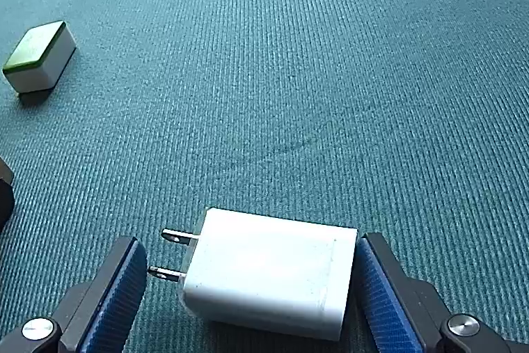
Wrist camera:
Across, is the white charger bigger than 2cm? Return a boolean.
True

How far away does the white charger sit from the point where this was shot? [centimeters]
Around 10.5cm.

